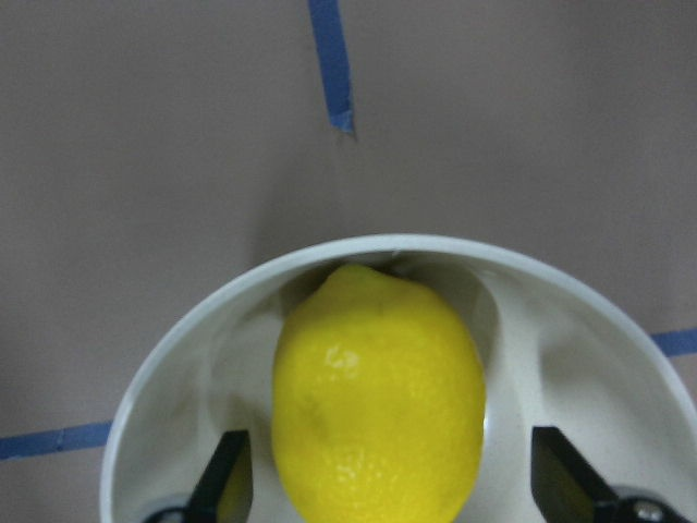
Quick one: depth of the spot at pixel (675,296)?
~18.1 centimetres.

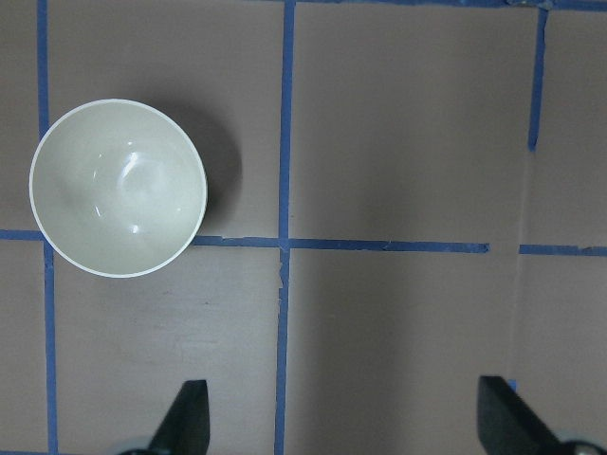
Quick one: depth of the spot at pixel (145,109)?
~37.0 centimetres.

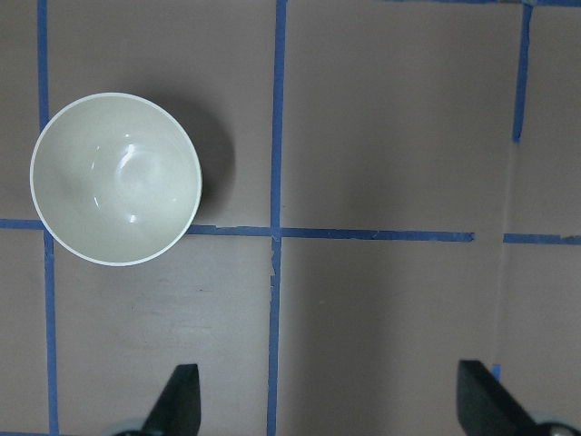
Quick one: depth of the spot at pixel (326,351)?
~45.2 centimetres.

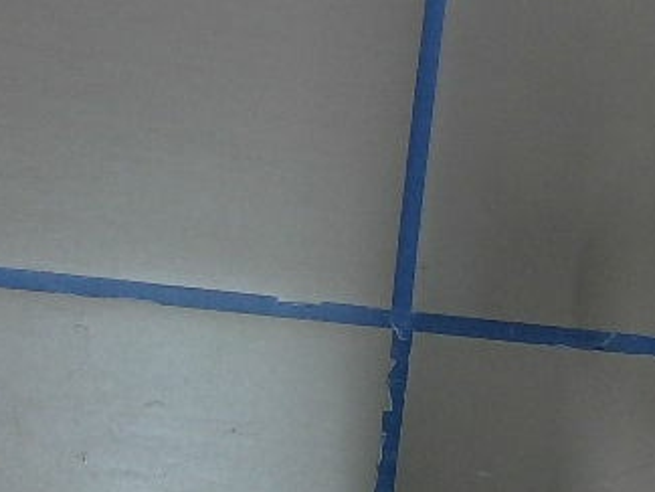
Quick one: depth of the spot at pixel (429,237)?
~46.3 centimetres.

